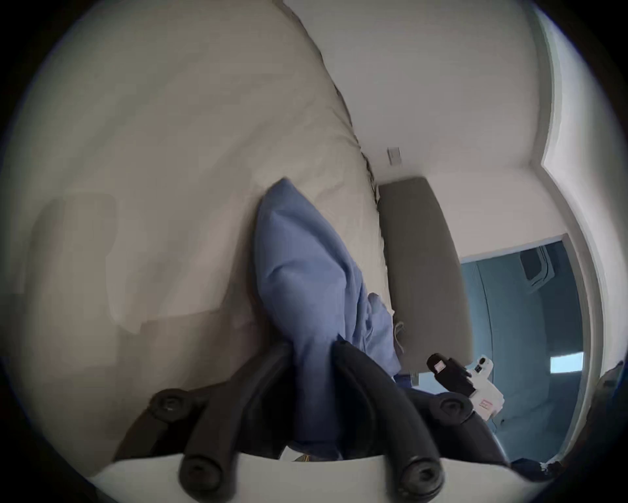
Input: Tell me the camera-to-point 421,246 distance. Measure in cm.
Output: It's roughly 111.7 cm from the lens.
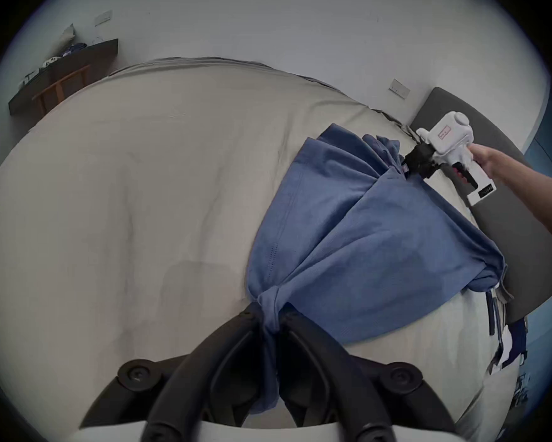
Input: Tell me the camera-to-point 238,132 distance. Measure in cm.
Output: It's roughly 23.7 cm from the lens.
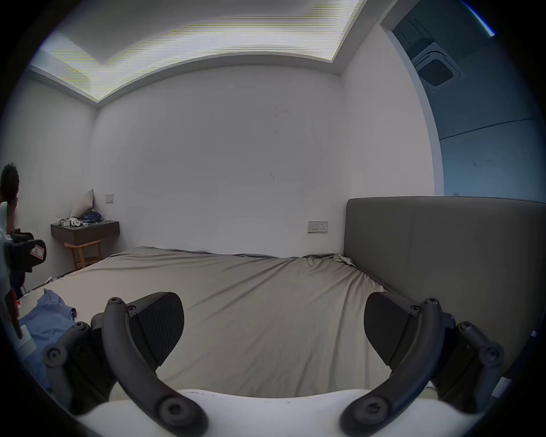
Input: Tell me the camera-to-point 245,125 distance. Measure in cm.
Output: It's roughly 120.5 cm from the lens.
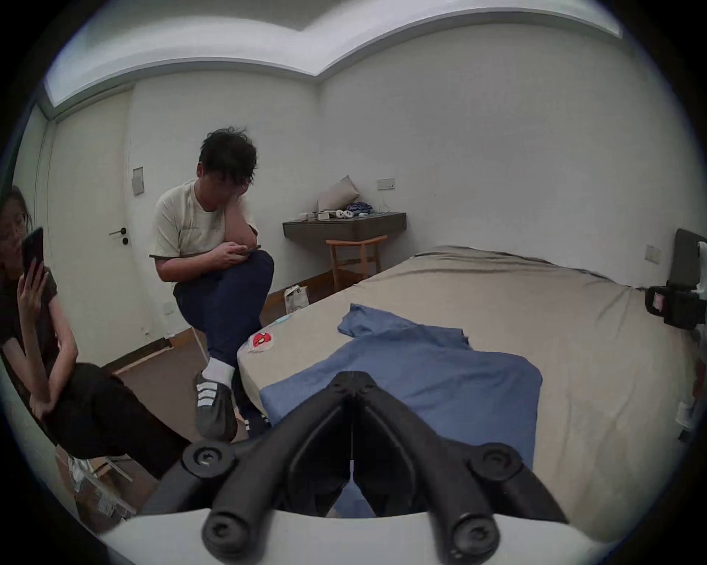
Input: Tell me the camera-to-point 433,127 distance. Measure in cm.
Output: It's roughly 117.9 cm from the lens.
